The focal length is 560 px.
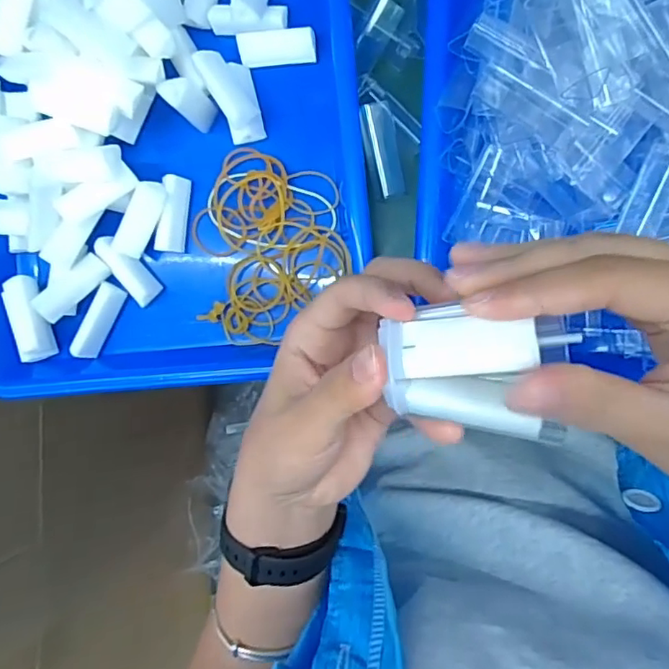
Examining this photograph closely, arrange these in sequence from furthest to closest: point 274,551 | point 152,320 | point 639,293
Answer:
point 152,320 → point 274,551 → point 639,293

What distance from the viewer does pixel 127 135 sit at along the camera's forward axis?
0.339 metres

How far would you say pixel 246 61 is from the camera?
32.5cm

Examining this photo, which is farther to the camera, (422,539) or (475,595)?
(422,539)

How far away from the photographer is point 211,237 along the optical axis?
0.342 metres

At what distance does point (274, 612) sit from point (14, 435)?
389mm

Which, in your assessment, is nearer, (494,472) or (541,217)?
(541,217)

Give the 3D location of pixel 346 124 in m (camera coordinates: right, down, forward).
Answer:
(0.007, -0.119, 0.302)

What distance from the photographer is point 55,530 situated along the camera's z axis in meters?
0.629

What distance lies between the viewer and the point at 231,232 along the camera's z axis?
33.5cm

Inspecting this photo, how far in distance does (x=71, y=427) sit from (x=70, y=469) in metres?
0.045

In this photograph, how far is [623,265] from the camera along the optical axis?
0.543ft

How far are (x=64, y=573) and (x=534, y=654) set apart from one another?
0.553 meters

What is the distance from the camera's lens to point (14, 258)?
1.166 feet

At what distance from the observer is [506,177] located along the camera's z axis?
294 mm

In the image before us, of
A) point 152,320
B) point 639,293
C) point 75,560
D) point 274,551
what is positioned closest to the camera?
point 639,293

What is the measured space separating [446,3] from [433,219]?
11.9 cm

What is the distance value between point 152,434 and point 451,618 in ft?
1.882

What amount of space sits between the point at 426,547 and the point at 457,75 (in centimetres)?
29.6

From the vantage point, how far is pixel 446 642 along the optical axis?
0.257 m

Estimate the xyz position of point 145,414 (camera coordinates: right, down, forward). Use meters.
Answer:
(-0.247, 0.101, 0.759)

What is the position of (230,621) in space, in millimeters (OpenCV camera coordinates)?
(-52, 146, 307)

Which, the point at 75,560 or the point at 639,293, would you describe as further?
the point at 75,560
